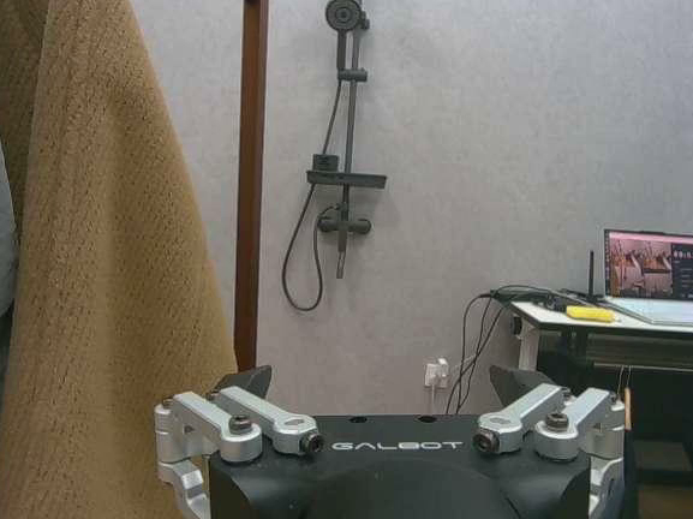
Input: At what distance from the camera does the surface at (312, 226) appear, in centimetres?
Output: Roughly 179 cm
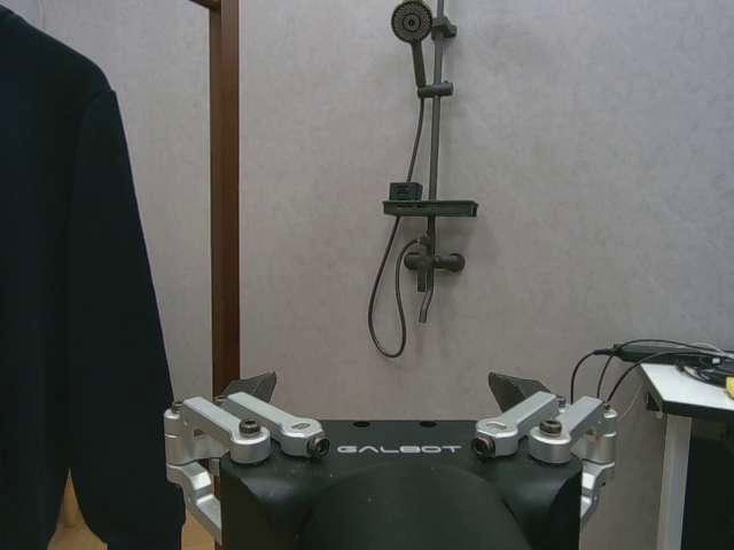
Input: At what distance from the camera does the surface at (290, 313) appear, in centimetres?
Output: Roughly 172 cm
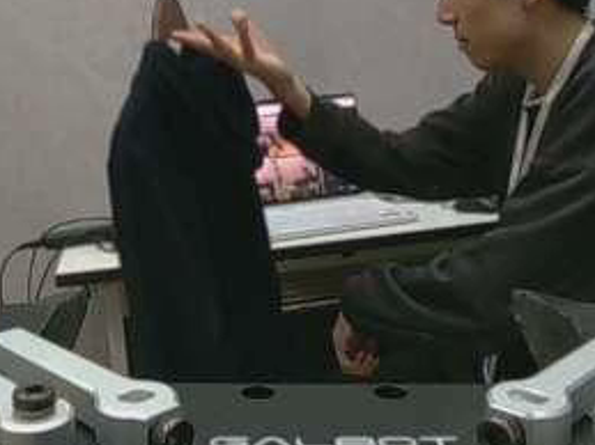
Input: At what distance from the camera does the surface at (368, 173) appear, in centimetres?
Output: Roughly 132 cm
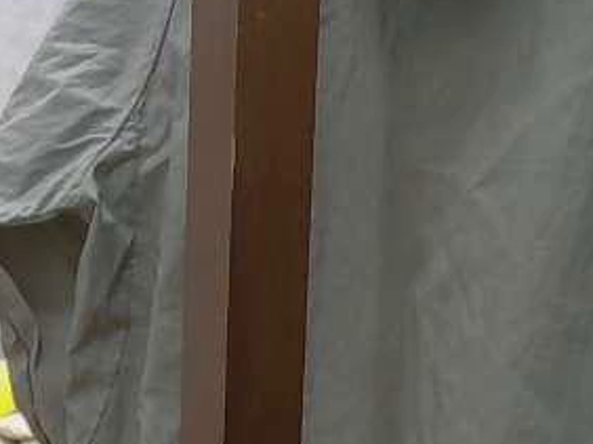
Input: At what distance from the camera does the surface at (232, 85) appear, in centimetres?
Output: Roughly 31 cm
